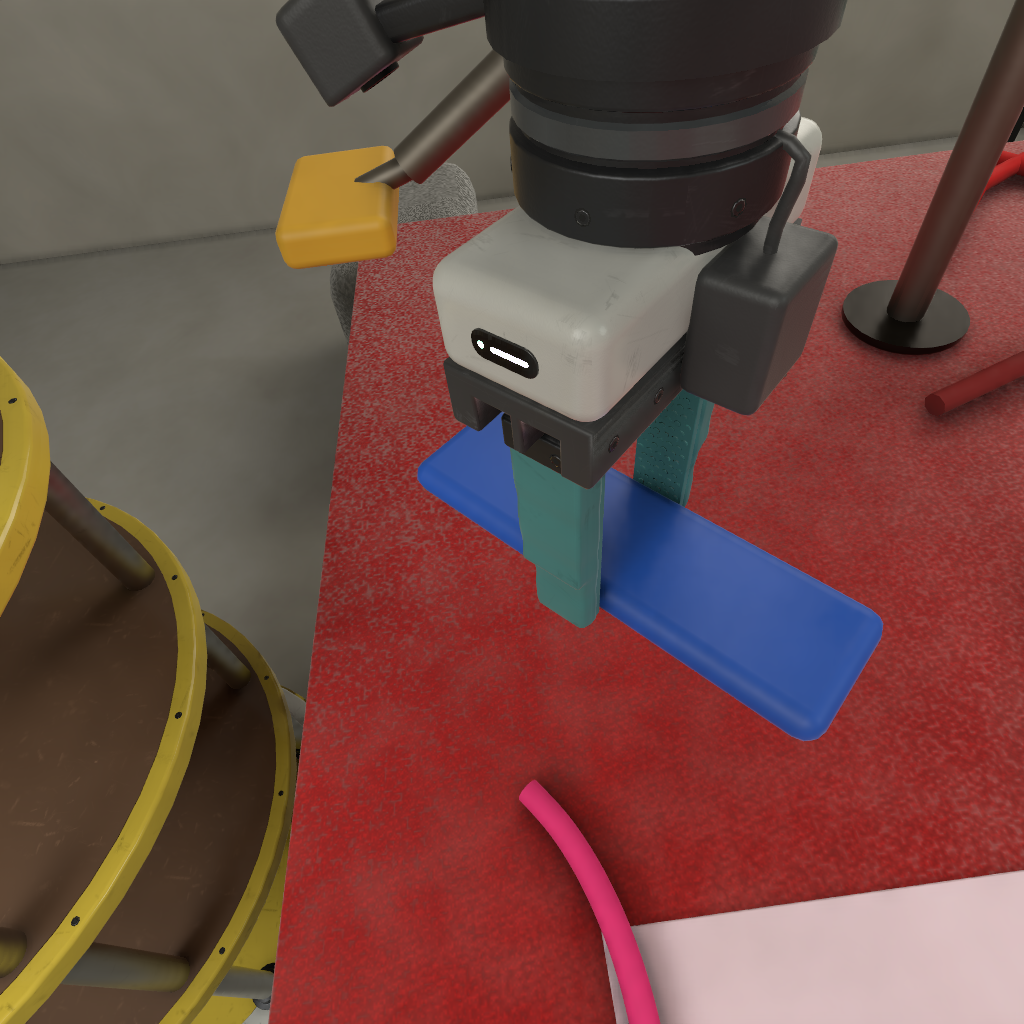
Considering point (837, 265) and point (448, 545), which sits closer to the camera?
point (448, 545)

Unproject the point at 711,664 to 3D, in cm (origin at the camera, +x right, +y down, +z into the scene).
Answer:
(7.1, 5.4, 22.9)

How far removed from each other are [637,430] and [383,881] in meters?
0.357

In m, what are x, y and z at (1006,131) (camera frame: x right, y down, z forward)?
(0.401, -0.309, 0.521)

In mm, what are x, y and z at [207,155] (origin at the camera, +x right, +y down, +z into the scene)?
(-1069, -1252, 2255)

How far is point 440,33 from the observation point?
2041 mm

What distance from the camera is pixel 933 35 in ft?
7.103

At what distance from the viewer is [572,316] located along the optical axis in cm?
12.7

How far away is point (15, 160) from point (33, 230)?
257mm

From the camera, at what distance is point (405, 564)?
1.782 feet

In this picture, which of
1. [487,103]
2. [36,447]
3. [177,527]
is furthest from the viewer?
[177,527]

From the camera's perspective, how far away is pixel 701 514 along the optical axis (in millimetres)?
548

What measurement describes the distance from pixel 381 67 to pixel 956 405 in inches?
23.80

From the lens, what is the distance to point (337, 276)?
134.4 centimetres

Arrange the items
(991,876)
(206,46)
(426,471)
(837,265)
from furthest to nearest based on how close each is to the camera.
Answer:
(206,46), (837,265), (991,876), (426,471)

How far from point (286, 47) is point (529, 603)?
2.289 metres

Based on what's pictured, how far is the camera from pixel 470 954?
368 millimetres

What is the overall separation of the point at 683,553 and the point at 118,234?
2.891 m

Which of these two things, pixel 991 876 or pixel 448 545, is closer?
pixel 991 876

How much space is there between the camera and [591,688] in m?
0.460

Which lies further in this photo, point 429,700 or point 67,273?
point 67,273

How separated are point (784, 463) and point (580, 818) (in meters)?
0.353

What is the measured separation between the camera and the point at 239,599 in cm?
141.0
